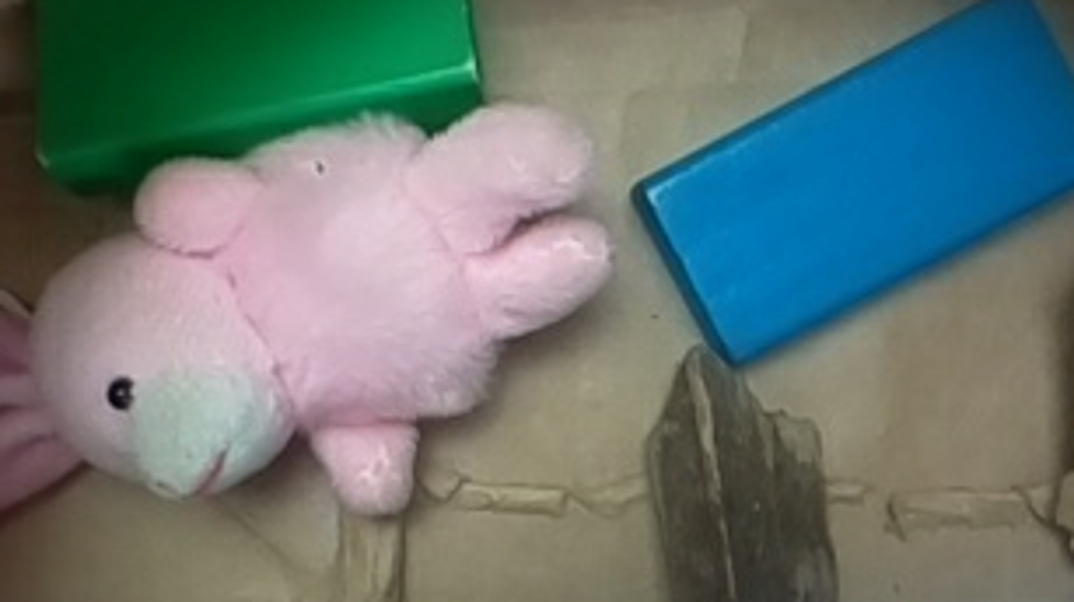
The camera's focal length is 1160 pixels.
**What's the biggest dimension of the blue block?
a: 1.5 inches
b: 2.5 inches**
b

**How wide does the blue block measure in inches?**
1.2 inches

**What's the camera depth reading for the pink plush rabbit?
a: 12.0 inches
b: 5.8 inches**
b

